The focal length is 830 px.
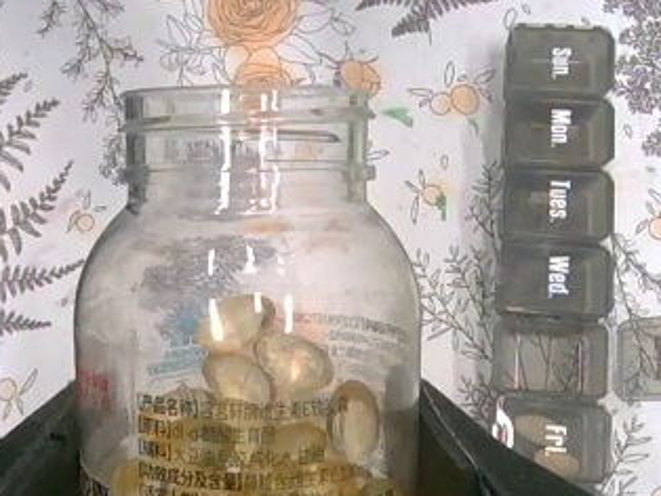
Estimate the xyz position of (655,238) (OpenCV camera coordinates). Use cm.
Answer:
(12.4, -0.3, 32.7)

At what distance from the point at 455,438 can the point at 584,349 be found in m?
0.198

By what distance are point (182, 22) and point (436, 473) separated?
28.2 cm

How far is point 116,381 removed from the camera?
0.106 meters

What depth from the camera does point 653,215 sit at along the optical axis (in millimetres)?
330

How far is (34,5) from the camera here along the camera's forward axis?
0.356m

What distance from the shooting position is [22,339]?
316 millimetres

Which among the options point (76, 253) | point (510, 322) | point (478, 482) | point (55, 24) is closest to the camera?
point (478, 482)

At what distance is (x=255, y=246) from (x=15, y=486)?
40mm

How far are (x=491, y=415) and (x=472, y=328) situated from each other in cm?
3.3

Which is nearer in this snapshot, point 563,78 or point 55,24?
point 563,78

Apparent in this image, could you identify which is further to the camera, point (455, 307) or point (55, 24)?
point (55, 24)

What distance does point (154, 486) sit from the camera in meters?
0.103

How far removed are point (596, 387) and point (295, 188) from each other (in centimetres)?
22.2

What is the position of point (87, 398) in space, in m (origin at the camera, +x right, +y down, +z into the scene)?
(-0.034, 0.021, 0.112)

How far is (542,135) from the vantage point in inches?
12.41

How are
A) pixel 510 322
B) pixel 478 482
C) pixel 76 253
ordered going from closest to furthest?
1. pixel 478 482
2. pixel 510 322
3. pixel 76 253

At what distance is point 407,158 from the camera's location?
33.6 centimetres

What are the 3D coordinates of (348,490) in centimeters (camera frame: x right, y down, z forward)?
(0.2, 3.1, 10.6)

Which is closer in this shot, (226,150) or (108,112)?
(226,150)

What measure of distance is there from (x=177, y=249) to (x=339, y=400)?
28 millimetres

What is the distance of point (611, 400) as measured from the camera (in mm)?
311

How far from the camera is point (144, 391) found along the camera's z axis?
0.104 m
